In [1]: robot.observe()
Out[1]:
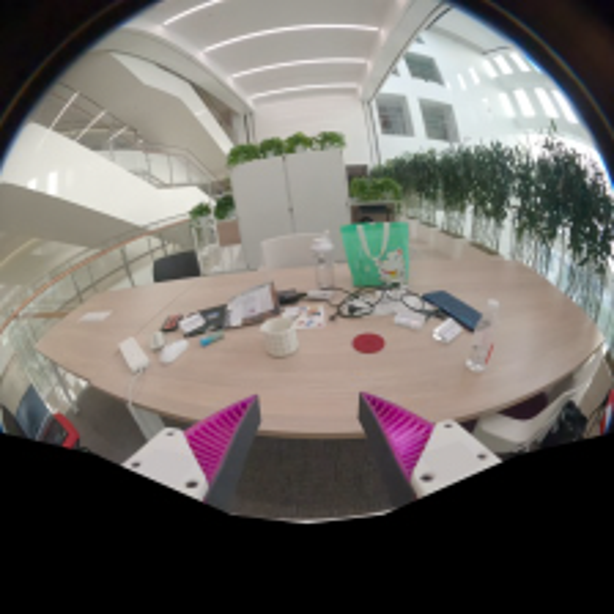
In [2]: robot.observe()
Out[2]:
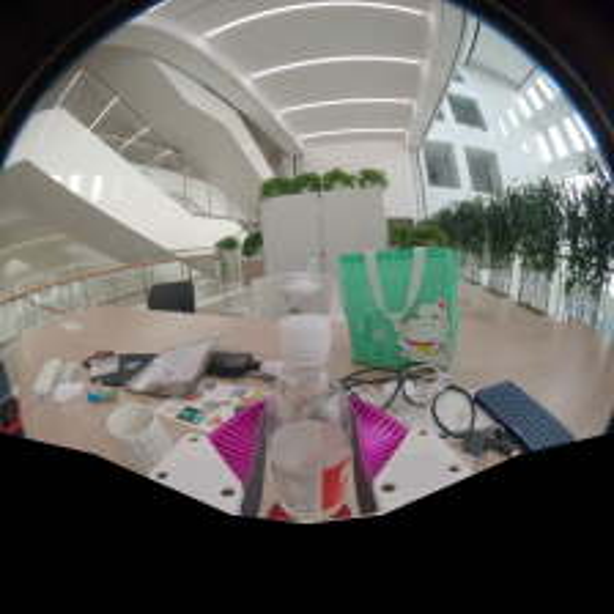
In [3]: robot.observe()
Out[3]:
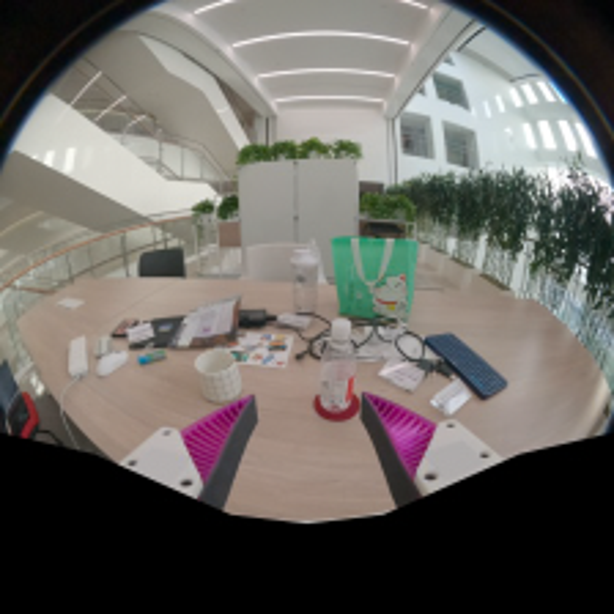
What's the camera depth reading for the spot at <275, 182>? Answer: 2.647 m
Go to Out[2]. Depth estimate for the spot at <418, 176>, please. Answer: 5.824 m
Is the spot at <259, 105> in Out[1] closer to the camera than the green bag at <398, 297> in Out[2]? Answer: no
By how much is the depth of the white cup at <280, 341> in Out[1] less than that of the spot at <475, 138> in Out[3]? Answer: 3.096 m
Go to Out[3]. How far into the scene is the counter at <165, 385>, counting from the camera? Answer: 0.446 m
